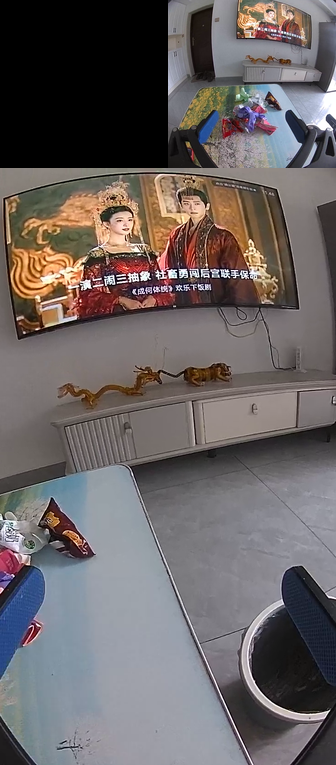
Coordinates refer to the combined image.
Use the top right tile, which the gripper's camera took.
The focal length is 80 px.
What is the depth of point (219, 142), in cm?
21.0
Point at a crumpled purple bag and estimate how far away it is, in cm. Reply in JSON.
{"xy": [250, 116], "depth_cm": 23.9}
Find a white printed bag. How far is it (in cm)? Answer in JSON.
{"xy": [258, 101], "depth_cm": 33.0}
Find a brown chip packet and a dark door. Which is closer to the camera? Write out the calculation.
Brown chip packet: at (272, 101), depth ≈ 35.5 cm
Dark door: at (202, 42), depth ≈ 158.5 cm
Depths: 35.5 < 158.5
Closer: brown chip packet
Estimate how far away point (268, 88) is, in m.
0.515
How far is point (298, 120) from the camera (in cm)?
7.3
